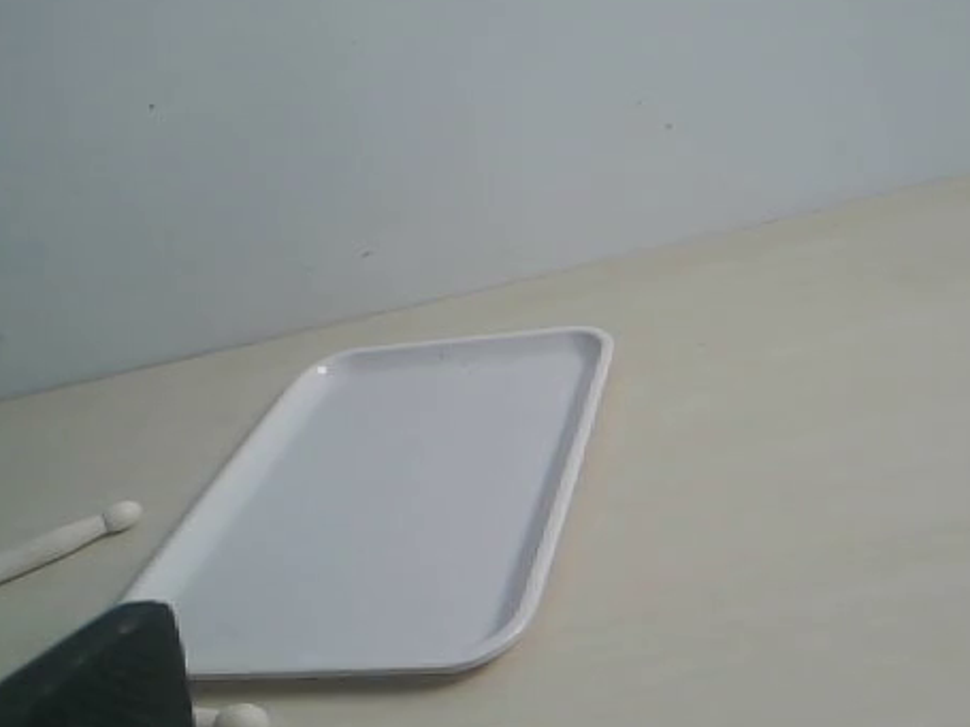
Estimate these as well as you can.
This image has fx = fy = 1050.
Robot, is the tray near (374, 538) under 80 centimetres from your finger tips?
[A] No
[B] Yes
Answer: B
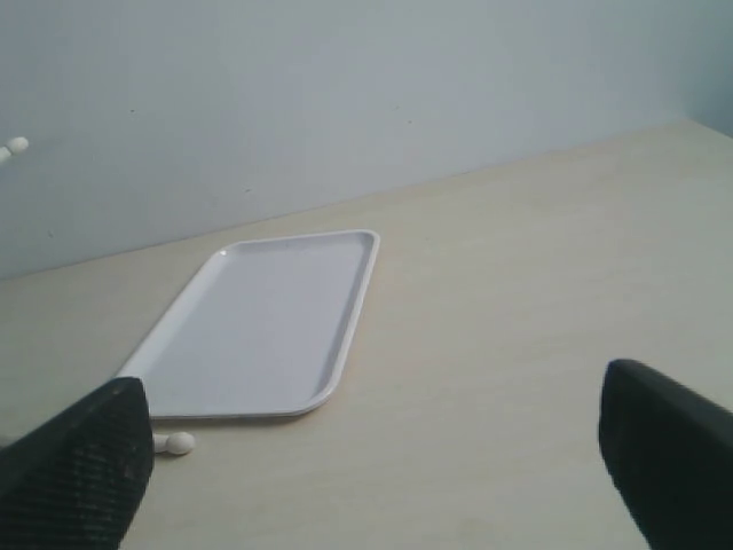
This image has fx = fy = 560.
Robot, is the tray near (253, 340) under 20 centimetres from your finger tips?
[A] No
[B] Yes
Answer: A
